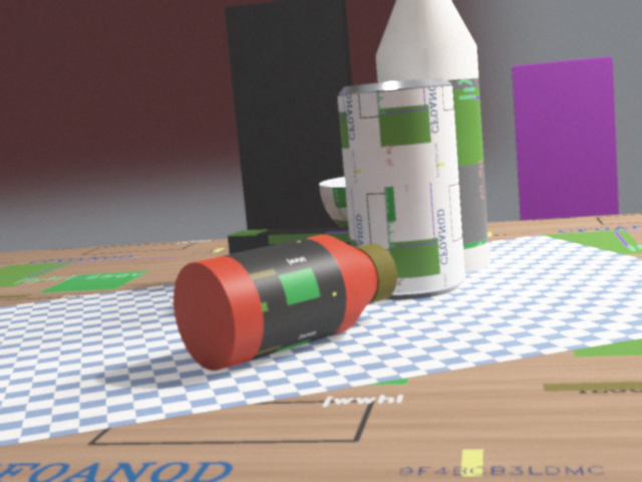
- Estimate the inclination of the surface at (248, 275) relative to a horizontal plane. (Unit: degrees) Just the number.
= 45
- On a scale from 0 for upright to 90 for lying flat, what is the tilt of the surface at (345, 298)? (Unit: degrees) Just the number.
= 6
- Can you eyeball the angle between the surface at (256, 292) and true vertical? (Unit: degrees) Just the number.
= 25
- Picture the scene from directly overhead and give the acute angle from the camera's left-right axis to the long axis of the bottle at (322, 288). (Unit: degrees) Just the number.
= 41
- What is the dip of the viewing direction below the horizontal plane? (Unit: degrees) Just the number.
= 8
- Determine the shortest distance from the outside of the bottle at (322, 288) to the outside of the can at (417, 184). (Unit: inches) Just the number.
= 1.2
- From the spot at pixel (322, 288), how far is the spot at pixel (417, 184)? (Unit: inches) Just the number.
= 4.4
